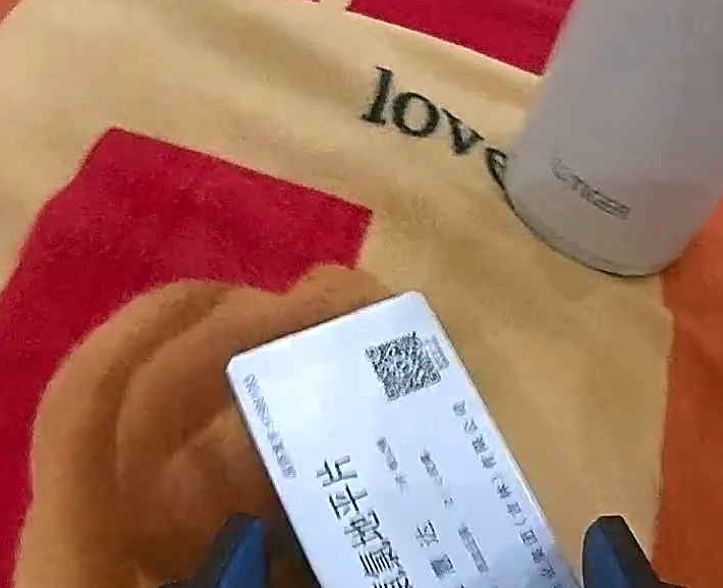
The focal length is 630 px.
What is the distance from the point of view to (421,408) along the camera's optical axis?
0.124 m

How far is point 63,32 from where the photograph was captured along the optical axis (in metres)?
0.204

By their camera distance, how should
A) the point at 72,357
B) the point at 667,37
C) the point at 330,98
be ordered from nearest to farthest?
the point at 667,37
the point at 72,357
the point at 330,98

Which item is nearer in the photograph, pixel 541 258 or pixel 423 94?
pixel 541 258

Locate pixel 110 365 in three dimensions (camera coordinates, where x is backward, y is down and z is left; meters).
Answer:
(-0.140, 0.015, 0.060)

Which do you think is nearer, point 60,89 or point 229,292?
point 229,292

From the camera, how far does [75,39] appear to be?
0.663 ft

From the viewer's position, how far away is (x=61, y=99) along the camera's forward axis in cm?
18.5

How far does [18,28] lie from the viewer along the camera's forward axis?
0.205 meters

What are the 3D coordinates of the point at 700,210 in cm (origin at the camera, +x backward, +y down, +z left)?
(-15.5, -2.6, -9.2)

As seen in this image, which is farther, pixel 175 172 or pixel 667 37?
pixel 175 172

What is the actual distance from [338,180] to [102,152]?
0.236ft

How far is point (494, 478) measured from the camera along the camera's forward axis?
0.118m

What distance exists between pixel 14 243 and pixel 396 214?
0.107 meters

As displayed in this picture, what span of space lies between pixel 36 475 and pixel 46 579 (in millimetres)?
24

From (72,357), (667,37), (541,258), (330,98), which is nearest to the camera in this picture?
(667,37)

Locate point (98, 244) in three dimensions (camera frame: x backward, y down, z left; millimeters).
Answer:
(-157, -15, 70)

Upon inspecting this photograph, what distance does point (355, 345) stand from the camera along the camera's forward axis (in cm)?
13.0

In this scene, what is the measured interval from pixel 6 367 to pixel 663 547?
6.59 inches

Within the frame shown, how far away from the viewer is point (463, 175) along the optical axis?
18.3cm

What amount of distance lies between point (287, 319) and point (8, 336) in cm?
7.2

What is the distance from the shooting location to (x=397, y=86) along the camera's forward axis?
19.8cm

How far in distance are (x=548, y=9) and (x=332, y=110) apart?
0.132 m
